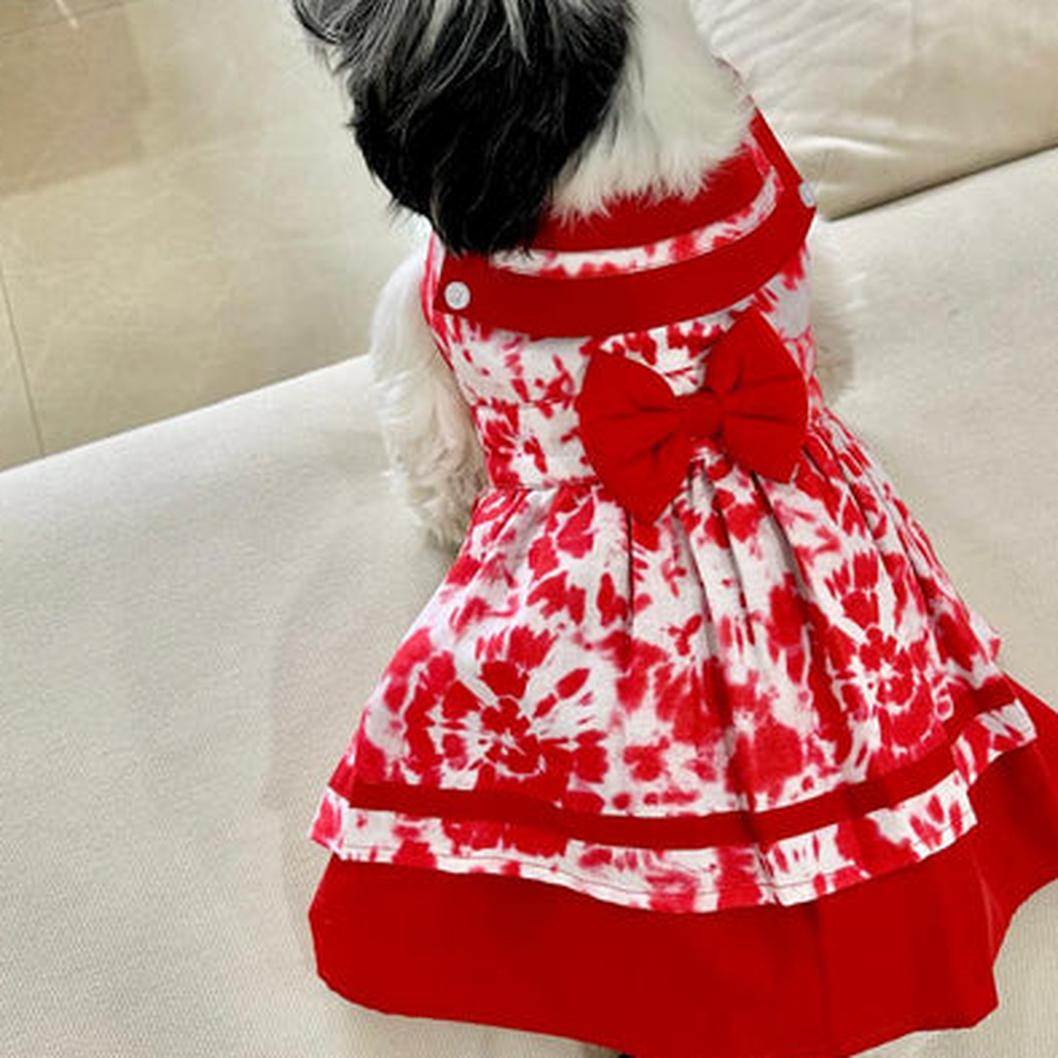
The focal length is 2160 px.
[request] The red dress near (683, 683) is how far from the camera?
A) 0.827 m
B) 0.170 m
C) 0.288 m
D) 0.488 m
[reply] A
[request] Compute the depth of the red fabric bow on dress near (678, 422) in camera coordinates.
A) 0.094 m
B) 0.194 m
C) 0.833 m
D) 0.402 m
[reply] C
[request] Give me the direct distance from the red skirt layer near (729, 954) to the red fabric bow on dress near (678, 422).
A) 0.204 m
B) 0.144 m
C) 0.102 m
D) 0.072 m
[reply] A
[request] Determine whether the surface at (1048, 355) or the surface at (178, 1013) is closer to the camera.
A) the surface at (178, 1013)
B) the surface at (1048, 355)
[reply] A
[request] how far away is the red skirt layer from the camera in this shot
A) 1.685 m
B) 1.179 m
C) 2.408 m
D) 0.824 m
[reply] D
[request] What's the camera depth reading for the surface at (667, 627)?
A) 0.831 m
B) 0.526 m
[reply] A
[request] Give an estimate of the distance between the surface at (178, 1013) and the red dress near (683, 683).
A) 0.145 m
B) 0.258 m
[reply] B
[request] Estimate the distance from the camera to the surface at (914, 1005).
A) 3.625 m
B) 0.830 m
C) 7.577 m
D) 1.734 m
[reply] B
